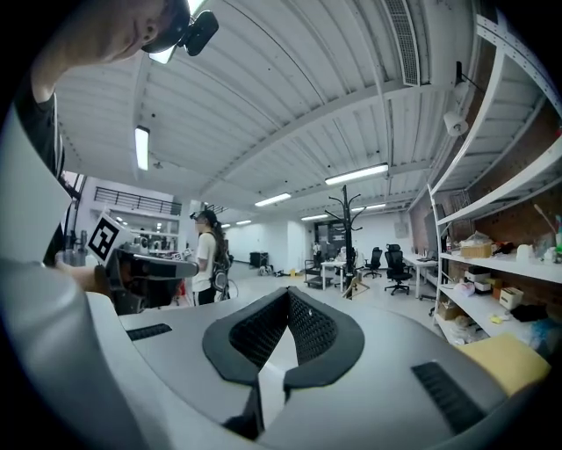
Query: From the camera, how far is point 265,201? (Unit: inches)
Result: 141.0 inches
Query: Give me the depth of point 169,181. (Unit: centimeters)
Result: 295.7 centimeters
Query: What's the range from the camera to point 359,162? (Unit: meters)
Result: 2.409 meters
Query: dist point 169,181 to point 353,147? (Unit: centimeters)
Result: 461.0 centimeters
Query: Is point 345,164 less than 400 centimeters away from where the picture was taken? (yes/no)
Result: Yes
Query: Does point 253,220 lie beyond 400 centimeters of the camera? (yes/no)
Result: Yes
